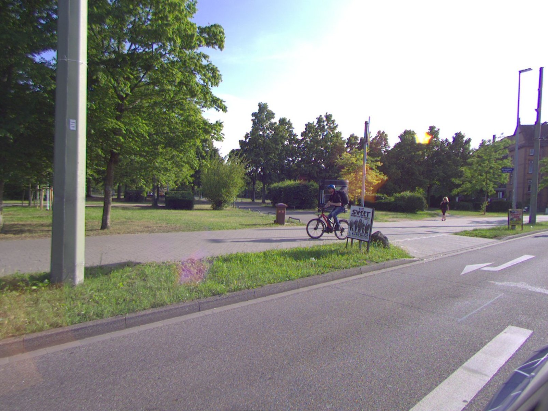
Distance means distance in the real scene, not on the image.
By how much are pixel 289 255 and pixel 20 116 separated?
7.12 metres

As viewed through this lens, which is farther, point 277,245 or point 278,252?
point 277,245

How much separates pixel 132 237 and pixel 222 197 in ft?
61.3

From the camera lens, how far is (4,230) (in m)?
9.46

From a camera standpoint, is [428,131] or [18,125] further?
[428,131]

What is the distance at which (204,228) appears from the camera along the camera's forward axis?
11.9 metres

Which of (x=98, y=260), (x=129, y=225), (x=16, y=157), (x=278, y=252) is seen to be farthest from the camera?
(x=129, y=225)

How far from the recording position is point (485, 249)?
11.6 m

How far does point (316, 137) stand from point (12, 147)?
44.5 m

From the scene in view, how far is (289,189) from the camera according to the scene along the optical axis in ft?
105

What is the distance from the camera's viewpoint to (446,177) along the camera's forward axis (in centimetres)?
5622

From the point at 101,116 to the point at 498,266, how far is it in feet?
34.4

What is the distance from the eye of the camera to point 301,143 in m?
57.7

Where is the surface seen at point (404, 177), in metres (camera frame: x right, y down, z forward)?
(20.62, -4.32, 55.30)

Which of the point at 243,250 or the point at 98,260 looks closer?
the point at 98,260

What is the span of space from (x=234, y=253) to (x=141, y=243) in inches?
99.0

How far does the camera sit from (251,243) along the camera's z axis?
926 centimetres

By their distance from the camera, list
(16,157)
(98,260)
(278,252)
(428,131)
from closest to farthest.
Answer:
(98,260) < (278,252) < (16,157) < (428,131)

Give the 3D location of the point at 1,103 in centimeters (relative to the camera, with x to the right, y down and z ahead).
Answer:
(-731, -263, 866)

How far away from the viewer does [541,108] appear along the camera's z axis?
25.9 meters

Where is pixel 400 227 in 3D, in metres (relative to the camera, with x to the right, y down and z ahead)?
(5.95, 1.01, 16.48)

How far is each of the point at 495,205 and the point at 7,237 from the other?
61.9 meters

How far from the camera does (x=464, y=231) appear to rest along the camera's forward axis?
54.4 ft
